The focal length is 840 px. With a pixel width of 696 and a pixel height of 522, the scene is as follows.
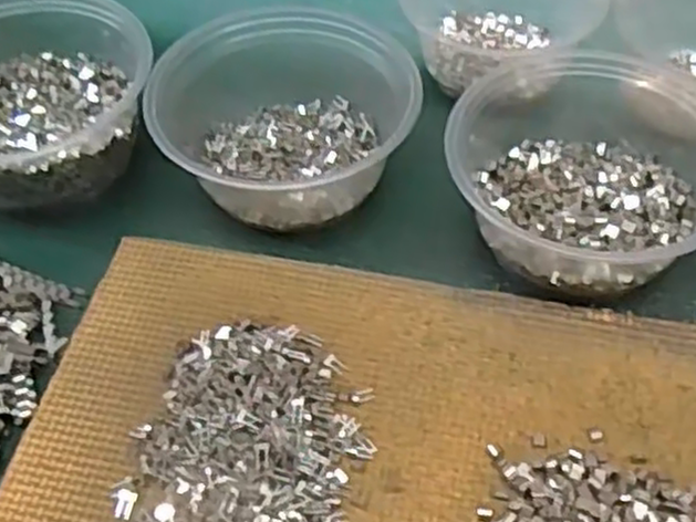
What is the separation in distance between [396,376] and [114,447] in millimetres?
125

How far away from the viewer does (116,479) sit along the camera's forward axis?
34.4 cm

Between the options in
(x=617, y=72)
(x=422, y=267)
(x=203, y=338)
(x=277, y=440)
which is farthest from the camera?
(x=617, y=72)

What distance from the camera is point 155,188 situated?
46.6 centimetres

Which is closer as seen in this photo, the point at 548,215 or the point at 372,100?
the point at 548,215

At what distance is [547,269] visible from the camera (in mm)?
386

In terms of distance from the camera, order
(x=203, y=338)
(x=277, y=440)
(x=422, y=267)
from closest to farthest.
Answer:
(x=277, y=440) < (x=203, y=338) < (x=422, y=267)

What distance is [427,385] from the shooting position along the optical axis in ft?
1.21

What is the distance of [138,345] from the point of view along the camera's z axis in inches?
15.23

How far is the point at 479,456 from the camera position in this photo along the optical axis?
0.34 m

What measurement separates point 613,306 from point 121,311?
234 mm

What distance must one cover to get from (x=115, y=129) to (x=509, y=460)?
0.26 metres

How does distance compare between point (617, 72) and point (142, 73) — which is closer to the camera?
point (142, 73)

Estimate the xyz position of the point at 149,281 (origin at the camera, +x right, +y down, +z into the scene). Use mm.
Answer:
(-96, 10, 410)

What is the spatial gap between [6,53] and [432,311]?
281mm

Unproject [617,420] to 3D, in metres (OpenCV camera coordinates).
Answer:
(0.117, 0.070, 0.358)

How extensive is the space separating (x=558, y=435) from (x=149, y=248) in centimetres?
21.7

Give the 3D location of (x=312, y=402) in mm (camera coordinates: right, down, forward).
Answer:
(-15, 61, 358)

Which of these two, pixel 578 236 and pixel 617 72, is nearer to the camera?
pixel 578 236

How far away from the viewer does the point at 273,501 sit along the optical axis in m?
0.33

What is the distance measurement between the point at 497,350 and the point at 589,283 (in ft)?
0.17

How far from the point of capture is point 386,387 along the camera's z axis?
369 millimetres

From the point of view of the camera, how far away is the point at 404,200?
44.7cm
